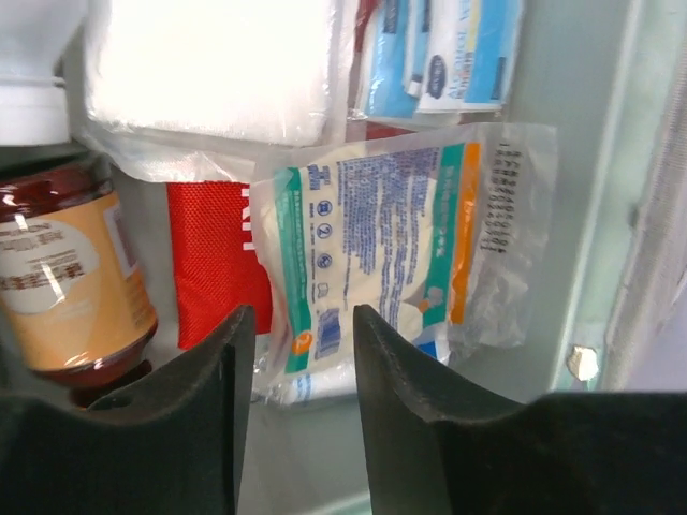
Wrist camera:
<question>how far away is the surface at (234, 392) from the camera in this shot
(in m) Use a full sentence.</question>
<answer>Looking through the camera, the surface at (234, 392) is about 0.102 meters away.</answer>
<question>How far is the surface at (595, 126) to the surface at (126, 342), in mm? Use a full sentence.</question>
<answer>Between the surface at (595, 126) and the surface at (126, 342), the distance is 175 millimeters.</answer>
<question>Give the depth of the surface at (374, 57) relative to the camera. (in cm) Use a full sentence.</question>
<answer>From the lens, the surface at (374, 57) is about 16.0 centimeters away.</answer>
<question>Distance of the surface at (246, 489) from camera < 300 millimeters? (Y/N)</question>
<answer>Y</answer>
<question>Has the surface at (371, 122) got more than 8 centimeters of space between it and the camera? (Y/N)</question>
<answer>Y</answer>
